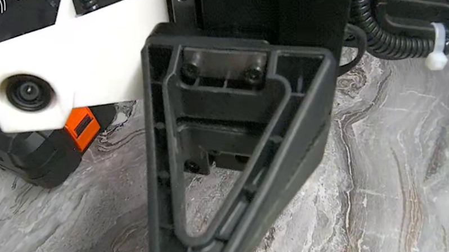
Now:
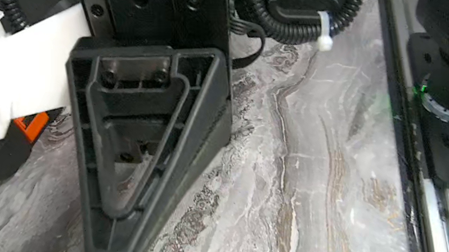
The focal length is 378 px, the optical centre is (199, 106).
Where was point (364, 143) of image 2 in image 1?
[445, 185]
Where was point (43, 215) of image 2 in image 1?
[89, 228]
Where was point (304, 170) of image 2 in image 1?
[373, 209]
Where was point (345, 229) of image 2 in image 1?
out of view
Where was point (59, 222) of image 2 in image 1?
[106, 238]
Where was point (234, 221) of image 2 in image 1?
out of view
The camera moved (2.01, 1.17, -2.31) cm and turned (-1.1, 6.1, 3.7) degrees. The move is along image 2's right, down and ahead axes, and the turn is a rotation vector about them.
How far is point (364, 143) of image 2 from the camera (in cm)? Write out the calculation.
Match in image 1: (445, 185)
Lens distortion: small
Corrected for the turn = (445, 185) rotated by (1.1, -6.1, -3.7) degrees = (395, 159)
Disparity in x = 395 - 364 = 31 px
Pixels from centre = 395 - 199 = 196 px
Depth = (focal length * move right - pixels from centre * move ahead) / disparity = (378 * 2.01 - 196 * (-2.31)) / 31 = (759.78 - (-452.76)) / 31 = 1212.54 / 31 = 39.1 cm
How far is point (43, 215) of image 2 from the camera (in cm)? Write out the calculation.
Match in image 1: (89, 228)
Lens distortion: small, but non-square pixels can throw off triangulation
Depth ≈ 41.4 cm
